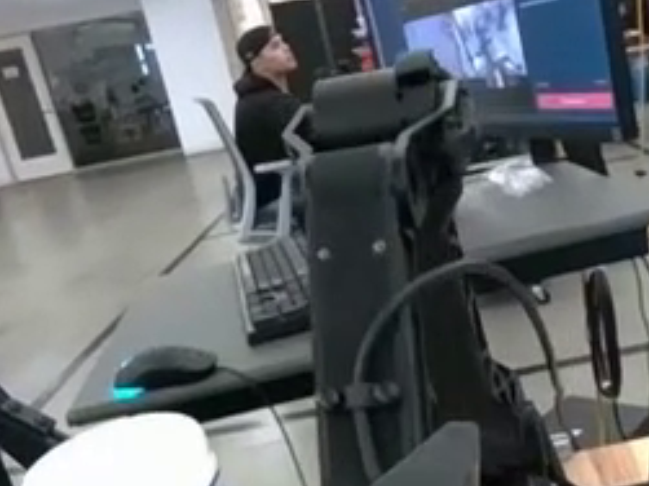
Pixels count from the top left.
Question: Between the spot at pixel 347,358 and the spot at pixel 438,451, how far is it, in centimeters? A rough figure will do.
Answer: 25 cm.

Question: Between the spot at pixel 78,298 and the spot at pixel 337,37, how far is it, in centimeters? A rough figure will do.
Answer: 215 cm.

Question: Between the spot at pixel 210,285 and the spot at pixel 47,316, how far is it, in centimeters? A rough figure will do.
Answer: 318 cm.

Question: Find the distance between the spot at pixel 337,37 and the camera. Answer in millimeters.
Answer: 5292 mm.

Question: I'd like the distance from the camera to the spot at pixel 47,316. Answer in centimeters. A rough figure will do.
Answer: 440 cm.

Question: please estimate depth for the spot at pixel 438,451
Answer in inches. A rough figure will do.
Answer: 4 in.

